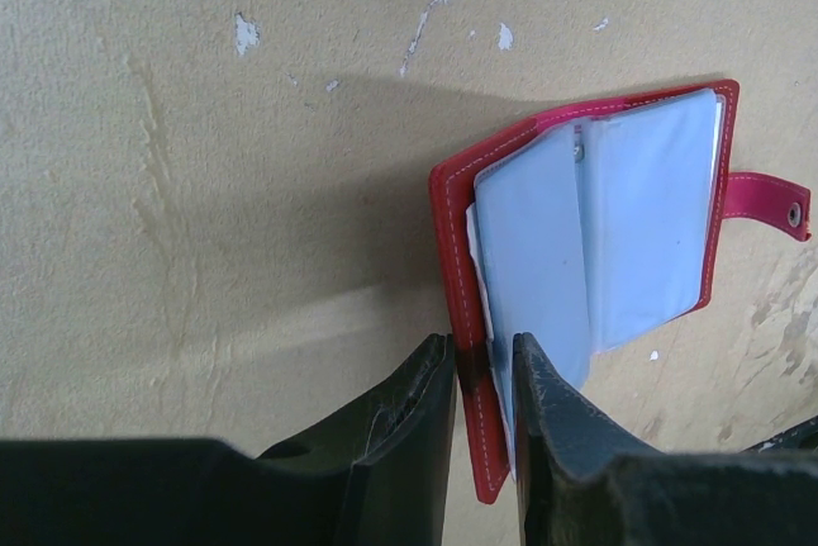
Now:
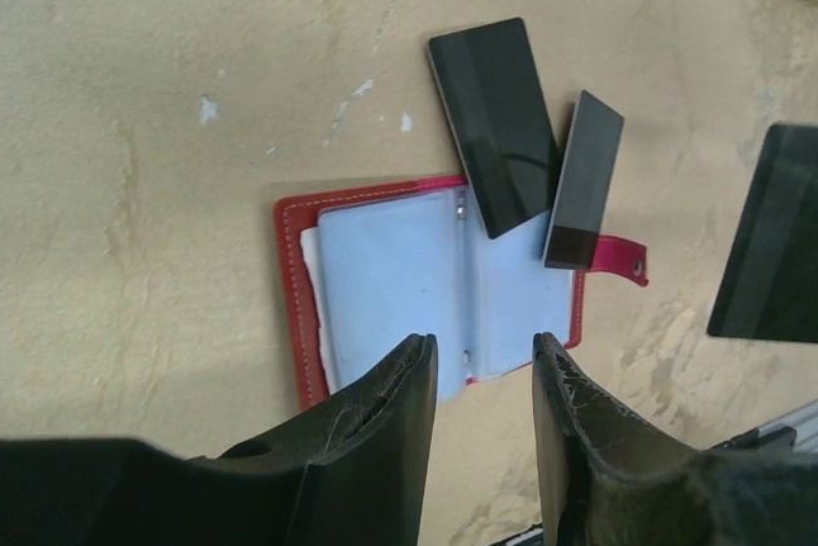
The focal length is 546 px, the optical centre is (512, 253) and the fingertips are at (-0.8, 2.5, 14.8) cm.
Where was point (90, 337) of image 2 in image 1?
[137, 334]
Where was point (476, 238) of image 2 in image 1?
[595, 186]
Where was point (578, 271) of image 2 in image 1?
[714, 220]
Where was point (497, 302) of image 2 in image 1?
[618, 263]
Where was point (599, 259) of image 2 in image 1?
[737, 201]
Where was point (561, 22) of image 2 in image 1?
out of view
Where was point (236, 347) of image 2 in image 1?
[309, 334]
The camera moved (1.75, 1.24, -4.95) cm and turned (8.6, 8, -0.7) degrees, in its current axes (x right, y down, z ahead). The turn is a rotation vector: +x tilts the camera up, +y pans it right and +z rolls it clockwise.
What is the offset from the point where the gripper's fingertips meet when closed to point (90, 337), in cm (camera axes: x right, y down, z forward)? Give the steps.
Same point in image 1: (137, 334)
Lens distortion: small
Without the rotation = (137, 334) rotated by (-8.6, -8, 0.7) degrees = (-7, 430)
Parallax in x = -7 - 90 = -97 px
Pixels from centre = -7 - 512 = -519 px
Depth = (focal length · move right - pixels from centre · move ahead) / parallax = (546 · 1.75 - (-519) · (-4.95)) / (-97) = (955.5 - 2569.05) / (-97) = -1613.55 / (-97) = 16.6 cm
Right of the camera ≈ -13.0 cm
Down from the camera ≈ 2.6 cm
From the fingertips = (right, down, depth) - fingertips = (-13.0, 2.6, 16.6) - (-0.8, 2.5, 14.8) = (-12.2, 0.1, 1.8) cm
Between the fingers? no
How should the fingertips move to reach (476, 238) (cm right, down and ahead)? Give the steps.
Same point in image 1: (595, 186)
Lens distortion: small
Without the rotation = (595, 186) rotated by (-8.6, -8, 0.7) degrees = (518, 269)
Parallax in x = 518 - 476 = 42 px
Pixels from centre = 518 - 512 = 6 px
Depth = (focal length · move right - pixels from centre · move ahead) / parallax = (546 · 1.75 - 6 · (-4.95)) / 42 = (955.5 - (-29.7)) / 42 = 985.2 / 42 = 23.5 cm
Right of the camera = (x - centre x) · depth / focal length = (476 - 512) · 23.5 / 546 = -1.5 cm
Down from the camera = (y - centre y) · depth / focal length = (238 - 253) · 23.5 / 546 = -0.6 cm
From the fingertips = (right, down, depth) - fingertips = (-1.5, -0.6, 23.5) - (-0.8, 2.5, 14.8) = (-0.7, -3.1, 8.7) cm
Between the fingers? no
